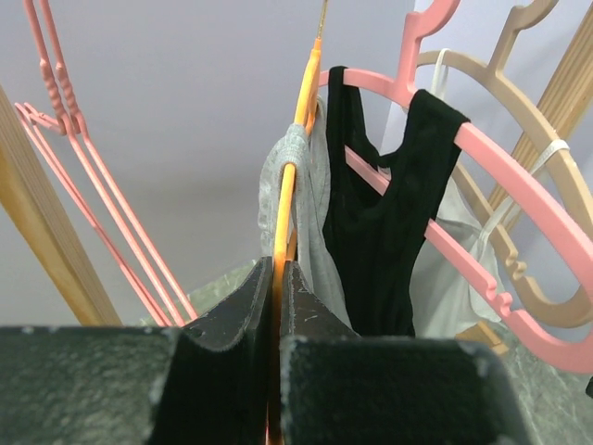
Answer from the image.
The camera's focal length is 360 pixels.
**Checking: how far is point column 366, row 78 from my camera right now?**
31.0 cm.

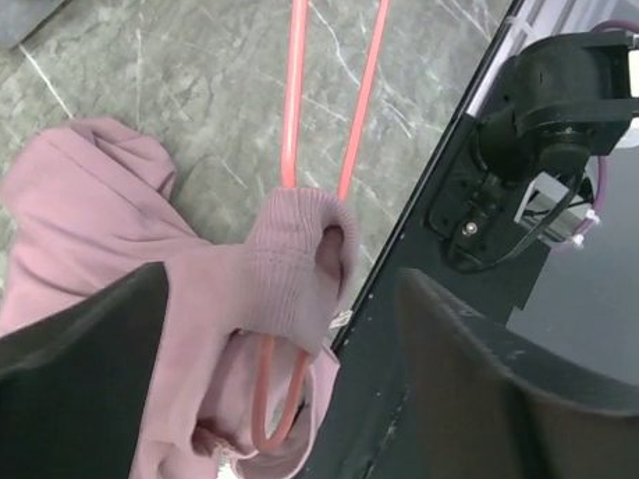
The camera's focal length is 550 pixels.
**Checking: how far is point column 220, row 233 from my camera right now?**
41.8 cm.

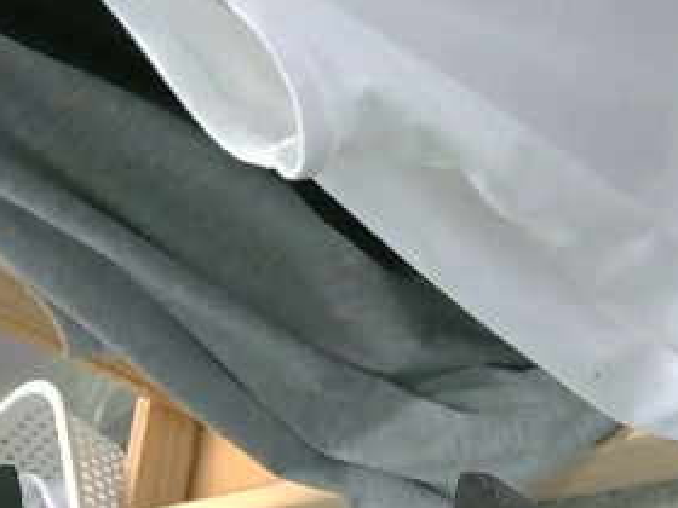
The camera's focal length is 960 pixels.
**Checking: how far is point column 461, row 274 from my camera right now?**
29.9 cm.

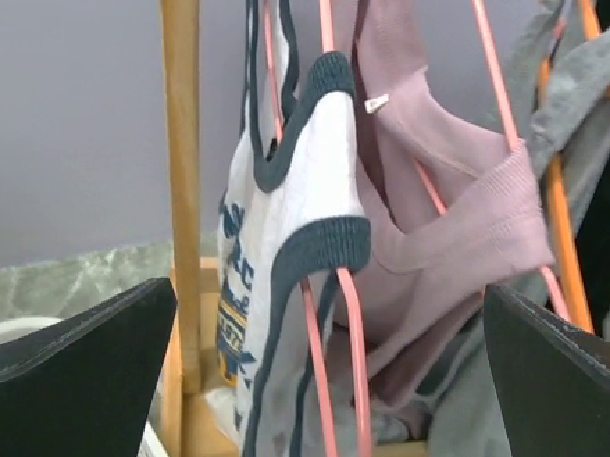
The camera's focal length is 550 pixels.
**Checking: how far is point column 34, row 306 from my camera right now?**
60.5 cm.

